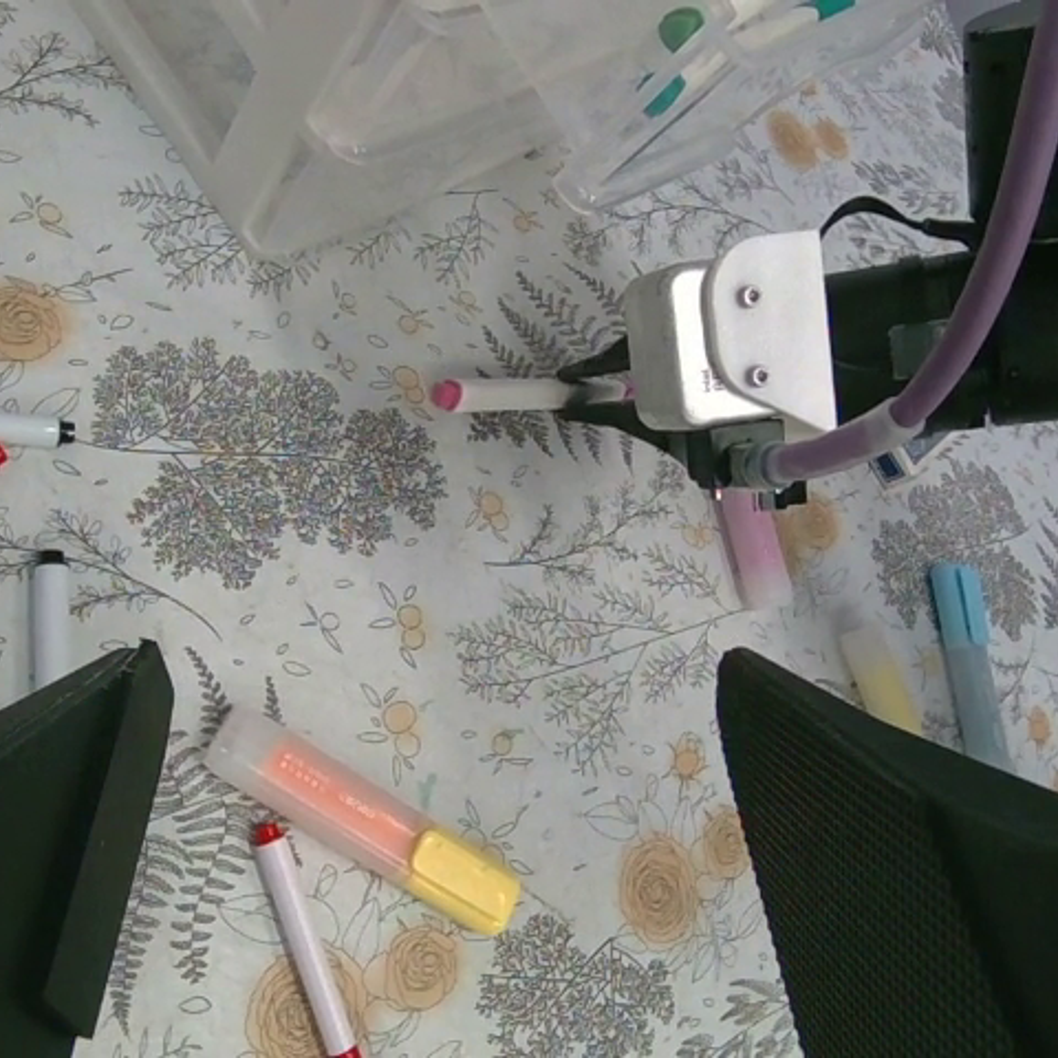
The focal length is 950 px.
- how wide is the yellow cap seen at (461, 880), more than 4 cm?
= nope
